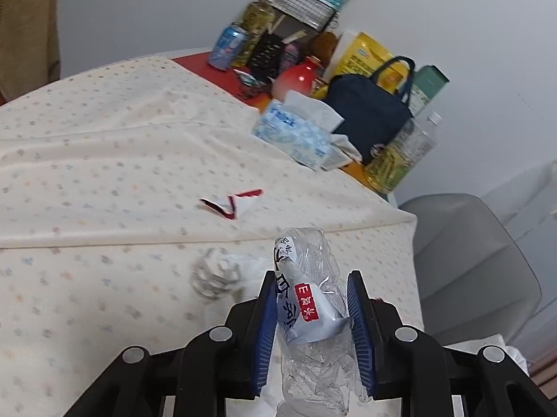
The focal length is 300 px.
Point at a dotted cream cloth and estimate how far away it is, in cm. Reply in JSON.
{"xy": [71, 228], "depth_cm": 18.3}
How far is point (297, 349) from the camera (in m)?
0.105
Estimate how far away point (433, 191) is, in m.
1.160
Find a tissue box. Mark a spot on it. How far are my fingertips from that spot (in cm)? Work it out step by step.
Where the fingertips would meet: at (310, 282), depth ~ 13.1 cm
Tissue box: at (302, 140), depth ~ 49.9 cm
Ahead = object depth - fingertip depth = 49.9 - 13.1 = 36.8 cm
Right of the fingertips ~ -1.6 cm
Down from the fingertips ~ -14.8 cm
Distance = sqrt(ahead**2 + right**2 + down**2) = sqrt(36.8**2 + (-1.6)**2 + (-14.8)**2) = 39.7 cm
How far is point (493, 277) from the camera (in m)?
0.617
